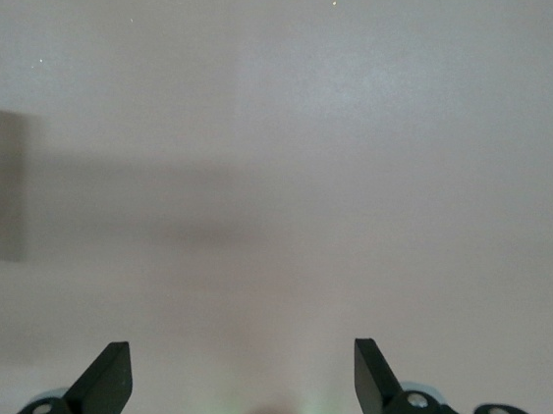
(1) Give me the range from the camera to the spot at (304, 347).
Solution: 68.2 centimetres
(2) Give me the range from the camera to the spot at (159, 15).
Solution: 55.6 centimetres
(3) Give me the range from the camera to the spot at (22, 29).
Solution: 56.4 centimetres
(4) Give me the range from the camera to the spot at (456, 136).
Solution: 59.1 centimetres
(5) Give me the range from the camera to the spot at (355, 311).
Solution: 66.3 centimetres
